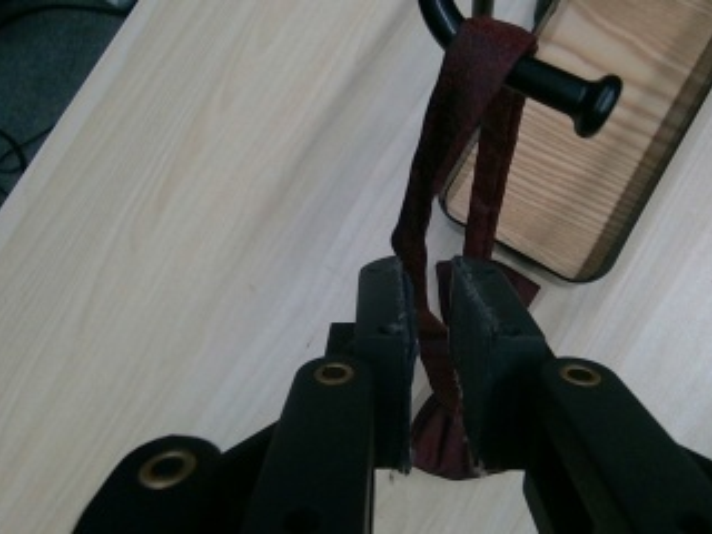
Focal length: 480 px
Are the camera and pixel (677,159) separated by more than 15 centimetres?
Yep
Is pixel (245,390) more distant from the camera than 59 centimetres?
Nope
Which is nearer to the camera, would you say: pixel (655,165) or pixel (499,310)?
Pixel (499,310)
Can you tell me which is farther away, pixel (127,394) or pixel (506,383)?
Pixel (127,394)
